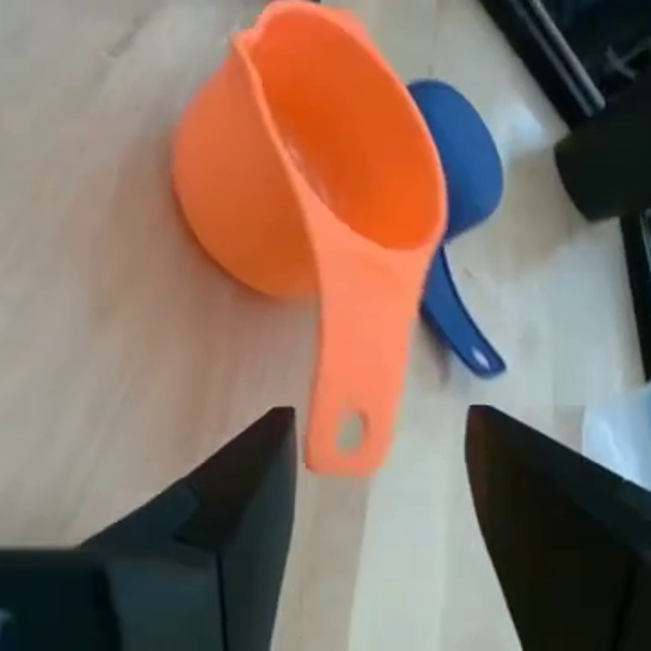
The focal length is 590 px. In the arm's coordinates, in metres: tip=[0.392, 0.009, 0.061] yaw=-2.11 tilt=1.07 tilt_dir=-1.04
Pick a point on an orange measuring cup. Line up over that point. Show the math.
Orange measuring cup: pixel (330, 219)
Going straight down, the gripper lands at: (193, 495)
Gap right in the image ≈ -0.003 m
Gap up in the image ≈ 0.054 m
Image right, in the arm's axes = (cos(yaw), sin(yaw)) = (cos(-2.11), sin(-2.11)) = (-0.513, -0.858)
Image up, in the arm's axes = (-sin(yaw), cos(yaw)) = (0.858, -0.513)
Move = gap right × image right + gap up × image up = -0.003 × (-0.513, -0.858) + 0.054 × (0.858, -0.513) = (0.048, -0.025) m
New position = tip + move = (0.392, 0.009) + (0.048, -0.025) = (0.440, -0.016) m
Distance to move = √(0.048² + (-0.025)²) = 0.054 m
Lined up before the move (within 0.02 m)? 0.054 ≥ 0.02, so no
